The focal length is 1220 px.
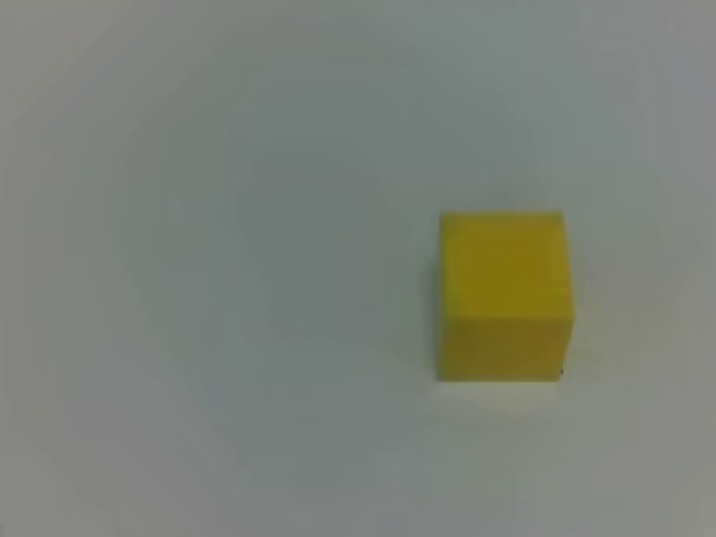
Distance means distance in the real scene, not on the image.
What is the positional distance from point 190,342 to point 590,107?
17.4 centimetres

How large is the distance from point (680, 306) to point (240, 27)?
0.201m

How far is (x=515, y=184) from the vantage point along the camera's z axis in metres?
0.437

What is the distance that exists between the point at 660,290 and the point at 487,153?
8.1 centimetres

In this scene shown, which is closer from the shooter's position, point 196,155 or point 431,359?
point 431,359

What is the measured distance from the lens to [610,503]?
0.371 meters

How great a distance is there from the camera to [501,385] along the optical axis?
0.392 m

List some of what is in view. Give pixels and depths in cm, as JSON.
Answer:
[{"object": "yellow cube", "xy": [503, 290], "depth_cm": 36.2}]

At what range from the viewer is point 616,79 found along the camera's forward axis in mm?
464

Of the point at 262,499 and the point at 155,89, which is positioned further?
the point at 155,89

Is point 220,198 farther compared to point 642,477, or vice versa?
point 220,198

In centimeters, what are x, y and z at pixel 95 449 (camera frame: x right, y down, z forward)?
(-8.1, 5.6, 38.1)

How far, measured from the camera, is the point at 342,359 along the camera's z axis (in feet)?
1.306

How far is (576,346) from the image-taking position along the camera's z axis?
40.0cm

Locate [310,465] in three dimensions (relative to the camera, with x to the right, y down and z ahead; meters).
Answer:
(-0.014, 0.060, 0.377)

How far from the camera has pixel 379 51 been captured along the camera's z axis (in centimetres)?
47.3

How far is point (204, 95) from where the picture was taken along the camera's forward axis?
0.461 meters

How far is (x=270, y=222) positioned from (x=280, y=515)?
4.26 inches
